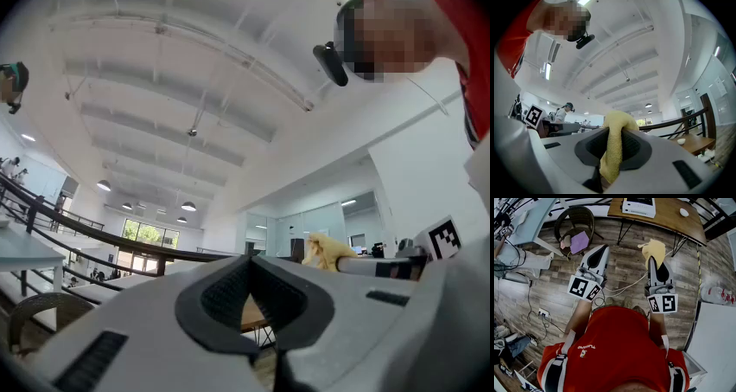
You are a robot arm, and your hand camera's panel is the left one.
> Estimate how far from the lens pixel <190, 161> is. [centimetres] Digits only.
427
> Which is at less depth: pixel <211, 153> or the cloth @ <329, 250>?
cloth @ <329, 250>
> Find the depth of pixel <169, 166>. [centimetres] Digits only.
436
> Quick one: depth of pixel <176, 128>, in centimetres? Digits only.
312
> As seen in the photo, which lies farther from the camera: pixel <351, 218> or pixel <270, 102>?
pixel <351, 218>
> How far away does pixel <241, 249> sit from the point where this was shot, in centimetres? Digits only.
395
